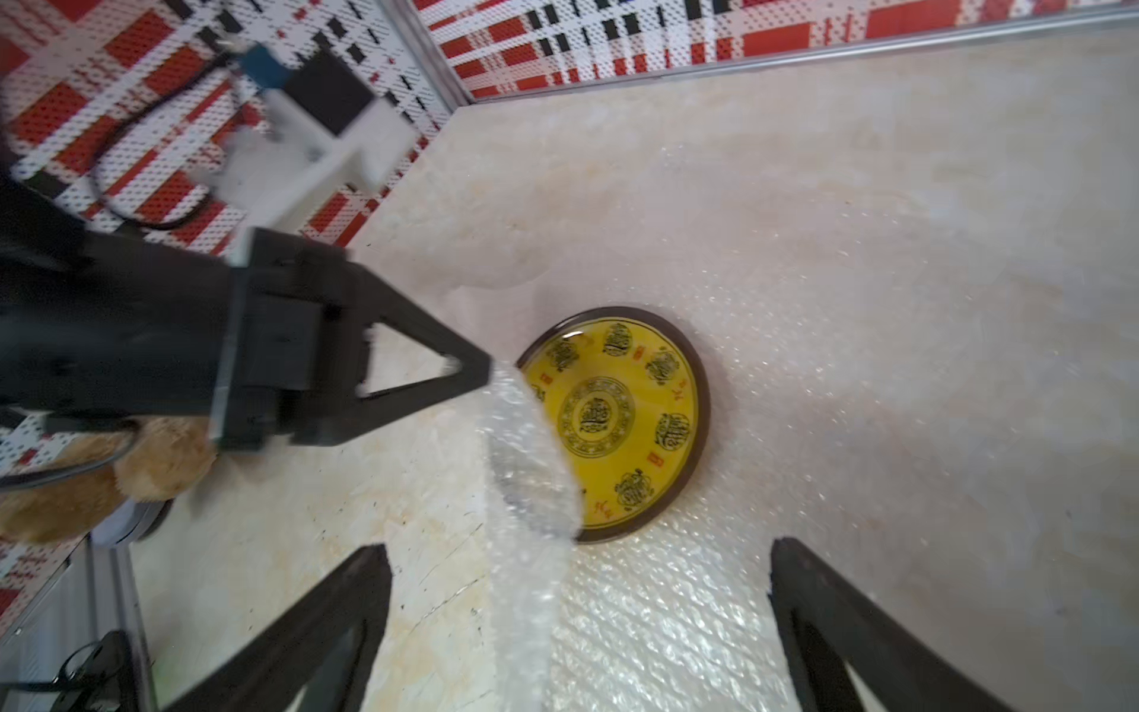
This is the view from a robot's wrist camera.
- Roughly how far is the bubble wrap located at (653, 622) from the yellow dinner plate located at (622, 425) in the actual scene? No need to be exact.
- 10 centimetres
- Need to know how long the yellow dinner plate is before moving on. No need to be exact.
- 15 centimetres
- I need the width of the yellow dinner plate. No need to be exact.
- 10 centimetres
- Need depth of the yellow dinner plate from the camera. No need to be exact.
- 26 centimetres
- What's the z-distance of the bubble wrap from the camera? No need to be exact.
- 21 centimetres
